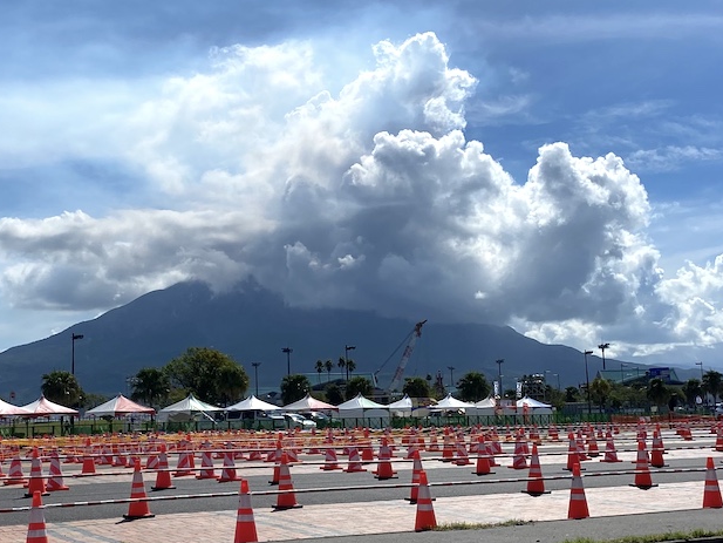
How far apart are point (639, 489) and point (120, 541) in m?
11.8

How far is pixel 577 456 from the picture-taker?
67.1 feet

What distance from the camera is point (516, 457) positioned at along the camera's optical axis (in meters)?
29.2

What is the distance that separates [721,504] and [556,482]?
261 inches

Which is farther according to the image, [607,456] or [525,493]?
[607,456]

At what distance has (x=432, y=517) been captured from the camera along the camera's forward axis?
49.1 feet

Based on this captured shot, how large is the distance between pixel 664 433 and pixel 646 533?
45.4 m

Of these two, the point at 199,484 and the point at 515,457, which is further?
the point at 515,457

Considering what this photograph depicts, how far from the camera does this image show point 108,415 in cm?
7137

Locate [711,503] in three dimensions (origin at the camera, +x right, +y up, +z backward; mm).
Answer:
(5522, -3700, -17675)

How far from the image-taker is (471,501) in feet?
64.9

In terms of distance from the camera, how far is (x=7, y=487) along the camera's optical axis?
79.4 ft

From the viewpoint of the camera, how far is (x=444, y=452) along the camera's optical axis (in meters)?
33.9

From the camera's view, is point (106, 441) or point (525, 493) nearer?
point (525, 493)

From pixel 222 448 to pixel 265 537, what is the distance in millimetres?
24061

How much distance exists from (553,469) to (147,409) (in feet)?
140

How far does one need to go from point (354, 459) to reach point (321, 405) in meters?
49.4

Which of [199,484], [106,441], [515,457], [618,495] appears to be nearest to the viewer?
[618,495]

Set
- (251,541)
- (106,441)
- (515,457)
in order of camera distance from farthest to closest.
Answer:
1. (106,441)
2. (515,457)
3. (251,541)

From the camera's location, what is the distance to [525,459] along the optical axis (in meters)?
30.4

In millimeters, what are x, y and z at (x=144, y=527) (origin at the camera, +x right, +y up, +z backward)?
(-3302, -3900, -15758)

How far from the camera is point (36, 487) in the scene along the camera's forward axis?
13758 mm

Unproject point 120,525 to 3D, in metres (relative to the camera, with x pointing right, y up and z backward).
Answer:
(-3.73, -3.95, -15.96)
